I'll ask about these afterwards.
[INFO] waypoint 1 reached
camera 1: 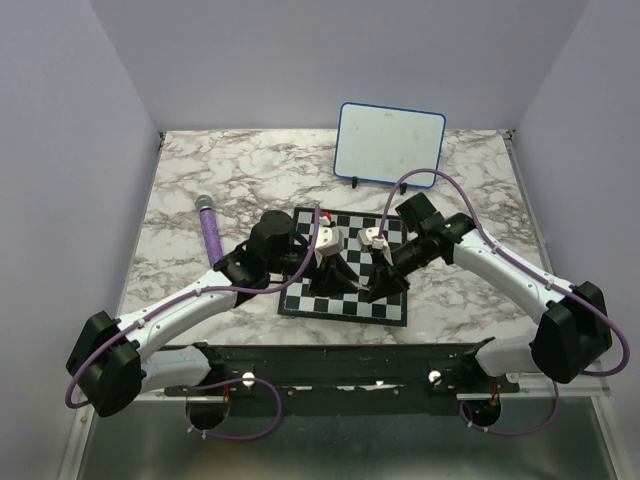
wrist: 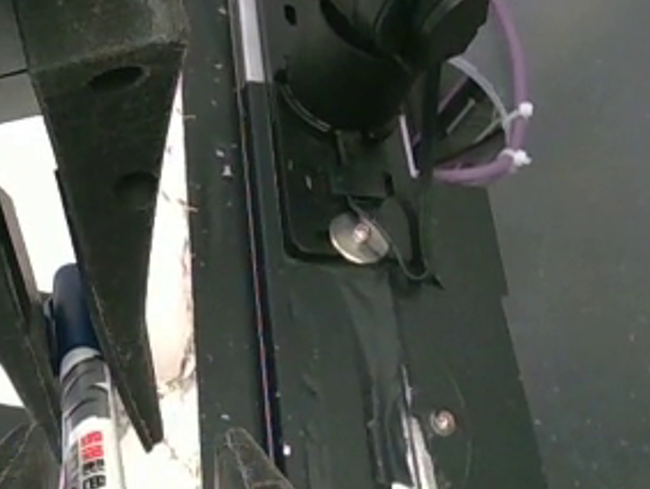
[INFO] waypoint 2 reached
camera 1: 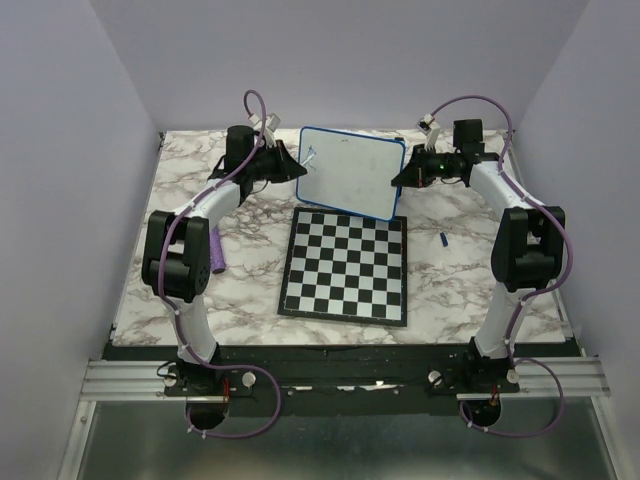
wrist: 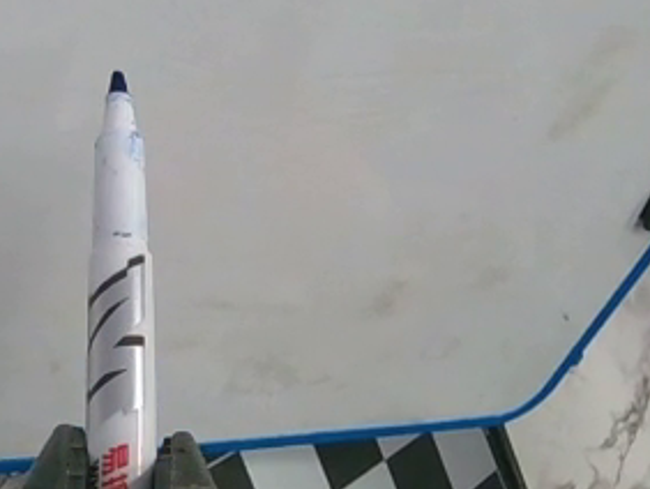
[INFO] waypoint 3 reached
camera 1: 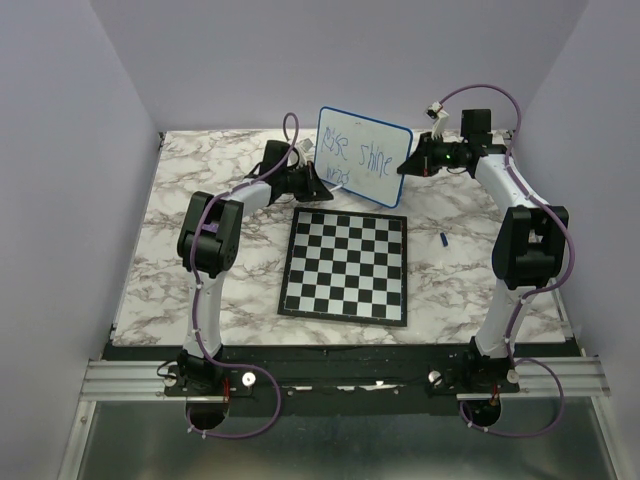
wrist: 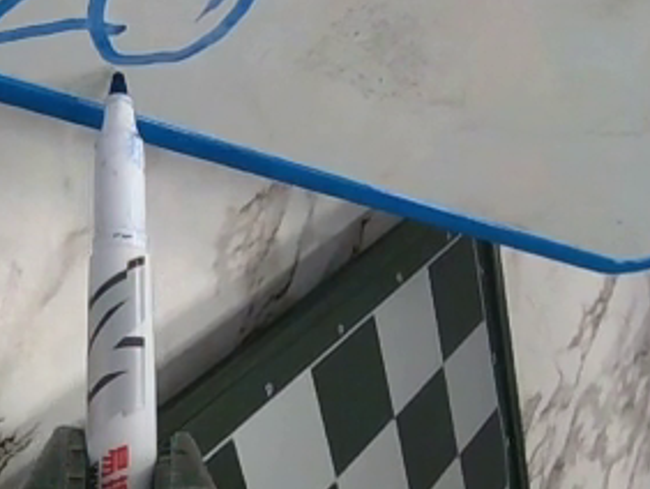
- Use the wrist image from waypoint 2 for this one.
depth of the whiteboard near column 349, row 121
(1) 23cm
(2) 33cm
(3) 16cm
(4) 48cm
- 1
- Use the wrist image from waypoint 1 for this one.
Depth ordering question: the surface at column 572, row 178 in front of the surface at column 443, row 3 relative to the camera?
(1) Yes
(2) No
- 2
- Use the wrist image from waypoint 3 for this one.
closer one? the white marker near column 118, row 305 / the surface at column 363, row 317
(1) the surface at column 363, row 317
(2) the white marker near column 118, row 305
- 2
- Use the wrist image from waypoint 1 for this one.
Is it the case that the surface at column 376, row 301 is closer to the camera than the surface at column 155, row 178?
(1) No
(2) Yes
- 1
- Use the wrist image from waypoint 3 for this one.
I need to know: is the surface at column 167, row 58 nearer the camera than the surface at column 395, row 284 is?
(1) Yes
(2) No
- 1
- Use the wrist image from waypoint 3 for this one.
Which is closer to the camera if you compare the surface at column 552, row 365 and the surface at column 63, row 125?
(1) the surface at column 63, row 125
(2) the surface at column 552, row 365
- 1
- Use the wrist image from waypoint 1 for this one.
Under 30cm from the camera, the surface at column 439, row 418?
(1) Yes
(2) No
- 2
